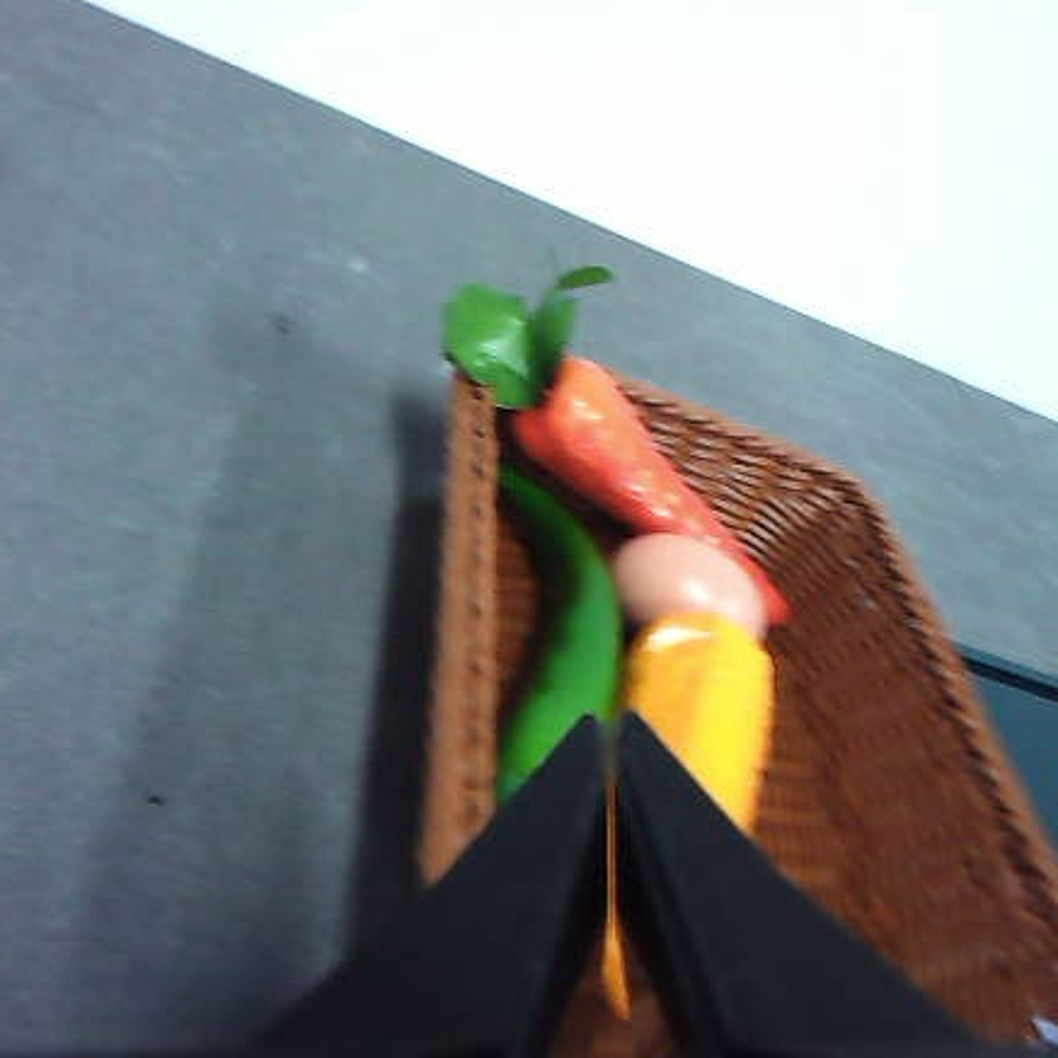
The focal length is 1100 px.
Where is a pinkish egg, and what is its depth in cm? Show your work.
Pixel: (667, 575)
Opposite edges: (614, 575), (756, 589)
Size in the image = sqrt((756 - 614)^2 + (589 - 575)^2) = 143 px
Actual size: about 5.2 cm
Depth = focal length * actual size / size in the image = 1100 * 5.2 / 143 = 40.0 cm
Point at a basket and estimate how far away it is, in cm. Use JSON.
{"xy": [897, 814], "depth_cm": 36.8}
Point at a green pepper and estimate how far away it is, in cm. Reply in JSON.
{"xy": [575, 683], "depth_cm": 32.3}
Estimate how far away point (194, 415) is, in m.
0.403
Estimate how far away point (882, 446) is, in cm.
71.7
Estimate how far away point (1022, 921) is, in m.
0.321
